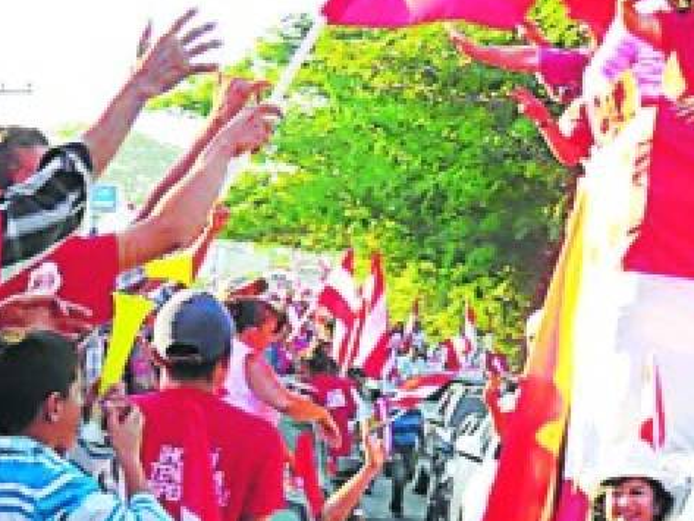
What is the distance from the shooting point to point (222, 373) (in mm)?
6077

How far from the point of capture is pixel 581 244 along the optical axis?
914 cm

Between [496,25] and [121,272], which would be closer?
[121,272]

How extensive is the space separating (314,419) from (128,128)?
366cm

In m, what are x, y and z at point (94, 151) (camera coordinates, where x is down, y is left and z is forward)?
(-0.24, 0.55, 4.84)

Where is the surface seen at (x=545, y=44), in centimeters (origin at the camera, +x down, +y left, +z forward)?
(-113, -104, 1163)

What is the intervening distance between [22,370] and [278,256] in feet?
186

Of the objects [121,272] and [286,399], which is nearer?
[121,272]

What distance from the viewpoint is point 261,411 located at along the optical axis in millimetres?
10545

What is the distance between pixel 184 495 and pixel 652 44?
4.30 meters

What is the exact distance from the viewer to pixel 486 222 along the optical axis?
32534 millimetres

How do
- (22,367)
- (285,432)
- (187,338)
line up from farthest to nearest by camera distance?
(285,432)
(187,338)
(22,367)

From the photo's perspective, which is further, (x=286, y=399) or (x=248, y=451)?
(x=286, y=399)

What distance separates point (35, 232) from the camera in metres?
4.36

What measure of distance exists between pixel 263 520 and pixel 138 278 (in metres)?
0.83

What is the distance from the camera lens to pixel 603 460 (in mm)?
7759

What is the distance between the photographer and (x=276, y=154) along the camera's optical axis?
38.5 m

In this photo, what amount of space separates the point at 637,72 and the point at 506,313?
3043cm

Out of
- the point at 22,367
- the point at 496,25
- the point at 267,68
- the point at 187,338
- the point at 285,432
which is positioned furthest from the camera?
the point at 267,68

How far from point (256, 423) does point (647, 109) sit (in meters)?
2.91

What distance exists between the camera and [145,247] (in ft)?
15.3

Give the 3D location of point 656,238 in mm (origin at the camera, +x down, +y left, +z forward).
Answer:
(-81, -1141, 8136)

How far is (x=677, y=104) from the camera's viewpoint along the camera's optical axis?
847 cm
